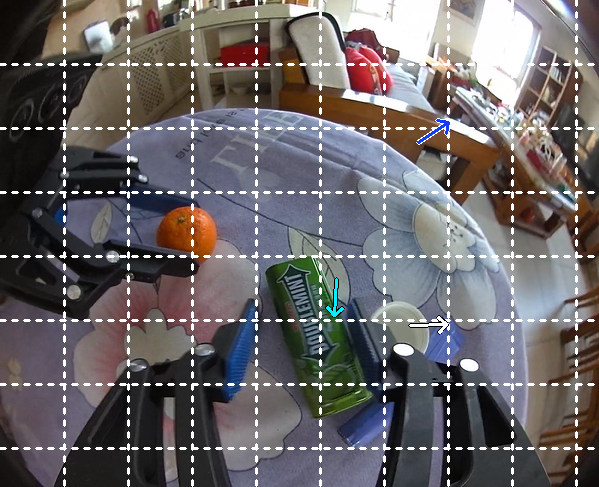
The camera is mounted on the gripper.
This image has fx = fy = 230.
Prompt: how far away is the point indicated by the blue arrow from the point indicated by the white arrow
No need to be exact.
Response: About 84 cm

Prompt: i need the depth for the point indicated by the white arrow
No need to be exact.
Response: About 12 cm

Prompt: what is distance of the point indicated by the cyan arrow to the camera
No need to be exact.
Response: About 12 cm

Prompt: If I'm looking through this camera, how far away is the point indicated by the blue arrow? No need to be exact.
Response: About 62 cm

